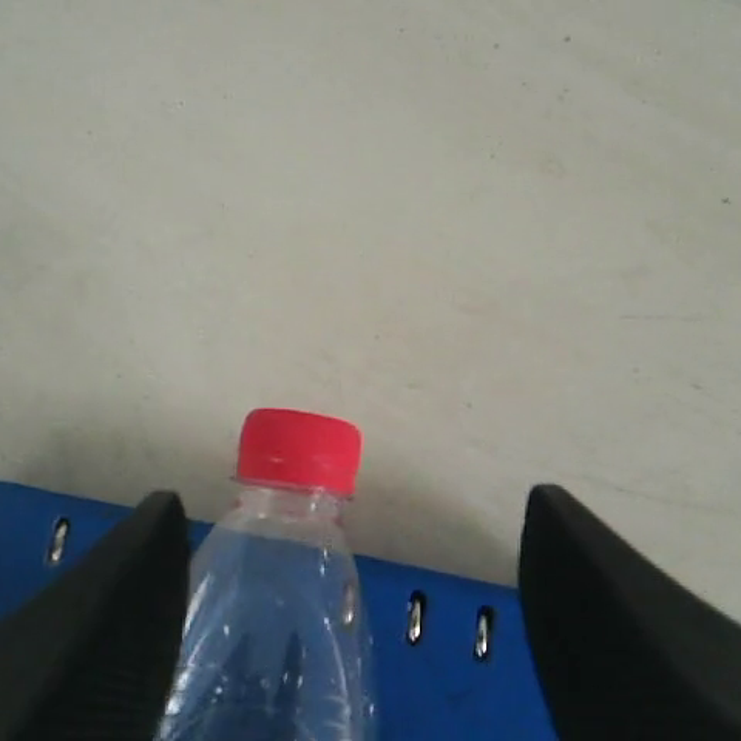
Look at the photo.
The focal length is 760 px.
**How far forward until the jaws are level with the binder at (459, 683)?**
About 6.6 cm.

**In the camera on the hand, the binder at (459, 683) is how much up or down from the gripper center line?**
9.4 cm down.

**need to line the fingers up with the binder at (459, 683), which way, left or right?**
Right.

